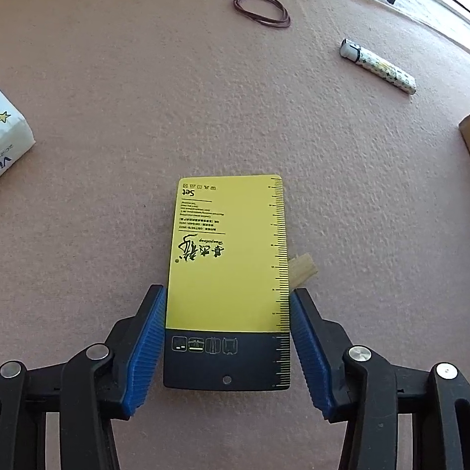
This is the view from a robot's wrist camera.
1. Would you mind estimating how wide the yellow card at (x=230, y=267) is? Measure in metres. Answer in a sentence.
The true width of the yellow card at (x=230, y=267) is 0.049 m.
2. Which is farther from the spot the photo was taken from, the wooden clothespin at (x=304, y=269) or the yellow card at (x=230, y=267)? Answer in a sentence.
Of the wooden clothespin at (x=304, y=269) and the yellow card at (x=230, y=267), the more distant from the viewpoint is the wooden clothespin.
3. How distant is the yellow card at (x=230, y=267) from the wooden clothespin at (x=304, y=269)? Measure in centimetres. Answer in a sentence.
The distance separating the wooden clothespin at (x=304, y=269) and the yellow card at (x=230, y=267) is roughly 4.3 cm.
